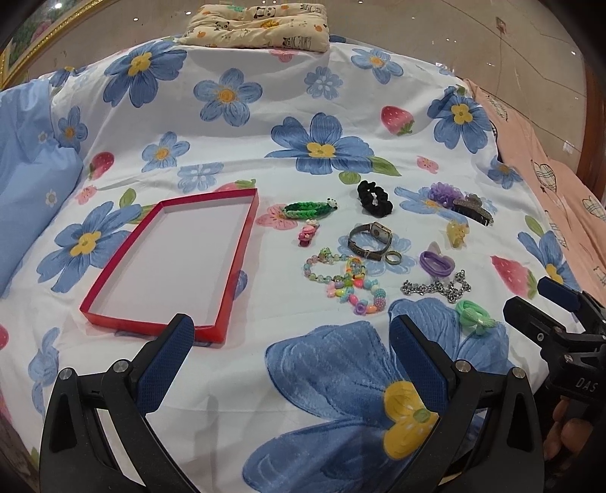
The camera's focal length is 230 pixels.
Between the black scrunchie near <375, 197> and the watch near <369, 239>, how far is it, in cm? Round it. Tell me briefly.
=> I'd say 11 centimeters.
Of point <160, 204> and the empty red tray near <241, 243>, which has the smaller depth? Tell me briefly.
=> The empty red tray near <241, 243> is closer to the camera.
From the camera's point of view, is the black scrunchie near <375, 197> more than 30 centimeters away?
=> yes
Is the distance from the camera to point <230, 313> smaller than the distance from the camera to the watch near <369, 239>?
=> yes
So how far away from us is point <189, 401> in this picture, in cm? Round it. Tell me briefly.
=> It's roughly 14 centimeters from the lens.
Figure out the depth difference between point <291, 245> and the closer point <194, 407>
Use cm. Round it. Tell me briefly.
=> Something like 18 centimeters.
